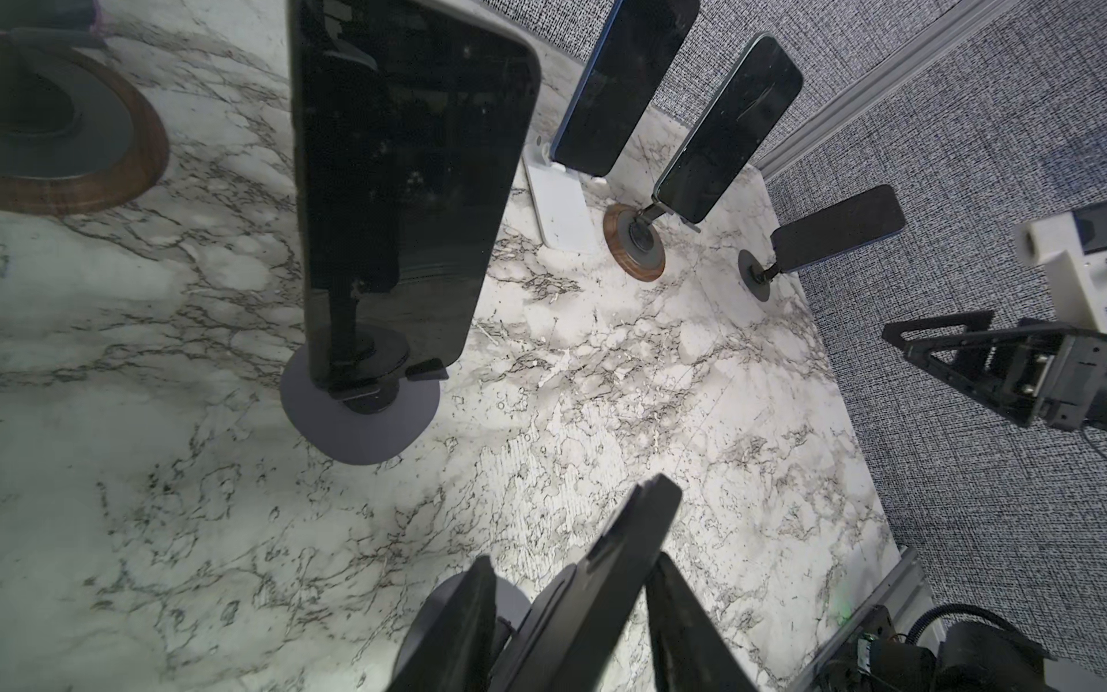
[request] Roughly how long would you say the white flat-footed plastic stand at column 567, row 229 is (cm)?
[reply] Approximately 11.9 cm
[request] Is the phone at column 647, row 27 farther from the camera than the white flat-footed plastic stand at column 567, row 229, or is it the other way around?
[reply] The white flat-footed plastic stand
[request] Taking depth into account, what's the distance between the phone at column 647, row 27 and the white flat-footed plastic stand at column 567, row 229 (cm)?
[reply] Approximately 16.0 cm
